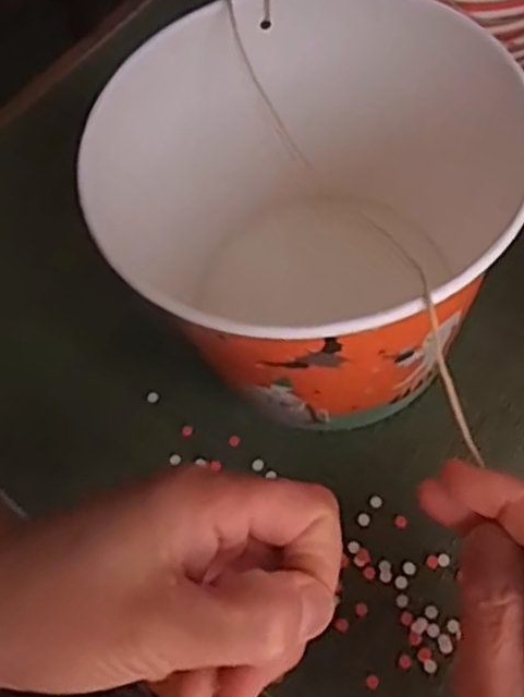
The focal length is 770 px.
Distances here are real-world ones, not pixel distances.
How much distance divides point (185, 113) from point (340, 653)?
241 mm

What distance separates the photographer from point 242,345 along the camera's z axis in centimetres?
28.7

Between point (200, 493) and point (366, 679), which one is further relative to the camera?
point (366, 679)

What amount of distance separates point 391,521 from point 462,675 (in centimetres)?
12.1

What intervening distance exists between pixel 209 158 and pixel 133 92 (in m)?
0.061

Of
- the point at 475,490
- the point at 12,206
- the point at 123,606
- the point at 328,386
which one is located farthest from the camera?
the point at 12,206

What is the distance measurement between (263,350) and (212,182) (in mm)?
119

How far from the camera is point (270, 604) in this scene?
21.2cm

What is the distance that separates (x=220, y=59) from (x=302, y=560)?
8.44 inches

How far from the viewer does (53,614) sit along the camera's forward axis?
214 millimetres

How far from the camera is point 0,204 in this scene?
52.2 cm

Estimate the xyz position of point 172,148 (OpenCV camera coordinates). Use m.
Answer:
(-0.039, -0.088, 0.342)

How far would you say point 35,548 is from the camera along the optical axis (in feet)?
0.720

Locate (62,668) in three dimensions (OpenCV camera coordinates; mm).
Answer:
(-53, 85, 215)

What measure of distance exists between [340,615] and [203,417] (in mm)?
112

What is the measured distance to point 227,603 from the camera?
8.39 inches

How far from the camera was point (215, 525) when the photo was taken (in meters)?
0.224

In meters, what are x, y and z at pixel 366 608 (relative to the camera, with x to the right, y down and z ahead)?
(0.046, 0.112, 0.336)

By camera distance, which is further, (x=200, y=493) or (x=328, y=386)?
(x=328, y=386)

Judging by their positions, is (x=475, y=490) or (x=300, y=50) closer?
(x=475, y=490)

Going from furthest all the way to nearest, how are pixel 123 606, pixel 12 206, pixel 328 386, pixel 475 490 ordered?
pixel 12 206 → pixel 328 386 → pixel 475 490 → pixel 123 606

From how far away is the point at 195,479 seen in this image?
0.741 ft

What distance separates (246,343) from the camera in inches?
11.28
